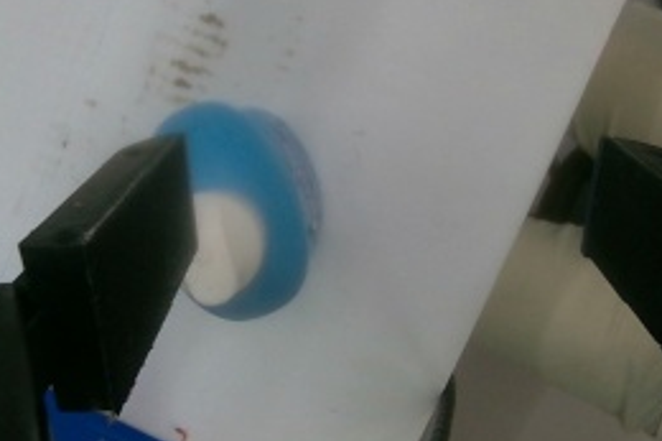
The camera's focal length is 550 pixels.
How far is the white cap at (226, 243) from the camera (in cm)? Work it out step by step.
Real span ≈ 3.3 cm
Edge pixels: (219, 304), (232, 195)
Span in the image = sqrt((232 - 219)^2 + (304 - 195)^2) = 110 px
Distance from the camera = focal length * real span / span in the image = 550 * 3.3 / 110 = 16.5 cm
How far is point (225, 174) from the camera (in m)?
0.185
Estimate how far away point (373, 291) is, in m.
0.362
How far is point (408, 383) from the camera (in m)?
0.364
